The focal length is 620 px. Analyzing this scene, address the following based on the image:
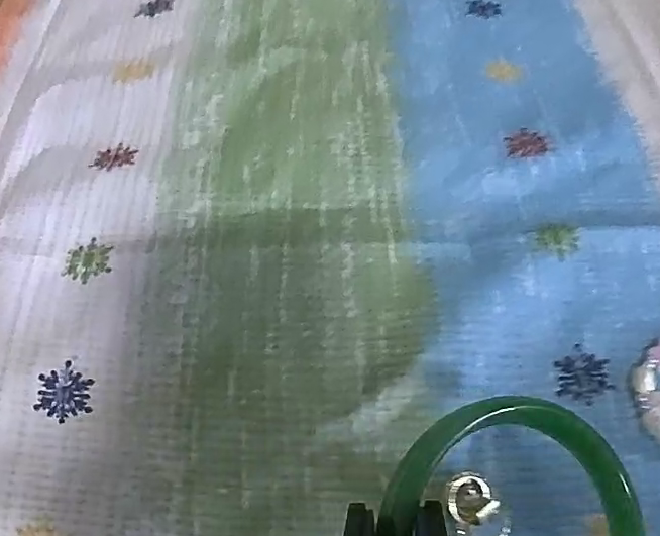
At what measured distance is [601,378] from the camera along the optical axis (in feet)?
0.676

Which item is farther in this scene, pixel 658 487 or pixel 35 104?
pixel 35 104

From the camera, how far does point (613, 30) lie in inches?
12.91

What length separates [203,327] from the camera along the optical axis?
22.1 cm

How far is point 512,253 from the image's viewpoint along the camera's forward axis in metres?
0.236

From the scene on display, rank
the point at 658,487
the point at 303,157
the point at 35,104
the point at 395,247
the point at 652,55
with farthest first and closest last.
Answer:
the point at 652,55
the point at 35,104
the point at 303,157
the point at 395,247
the point at 658,487

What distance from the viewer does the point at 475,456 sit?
193 mm

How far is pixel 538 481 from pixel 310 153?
0.164m

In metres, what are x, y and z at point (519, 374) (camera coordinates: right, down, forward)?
(0.067, 0.037, 0.209)

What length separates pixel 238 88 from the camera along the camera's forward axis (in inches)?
11.51

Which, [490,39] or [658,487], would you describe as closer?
[658,487]

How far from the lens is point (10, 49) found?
0.324 meters

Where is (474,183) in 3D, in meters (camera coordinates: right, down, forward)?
(0.061, -0.037, 0.258)

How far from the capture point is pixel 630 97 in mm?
292

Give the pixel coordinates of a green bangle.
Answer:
(620, 506)

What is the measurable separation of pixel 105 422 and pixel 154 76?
181mm

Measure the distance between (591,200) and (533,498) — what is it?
134mm

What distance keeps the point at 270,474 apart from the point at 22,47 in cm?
29.3
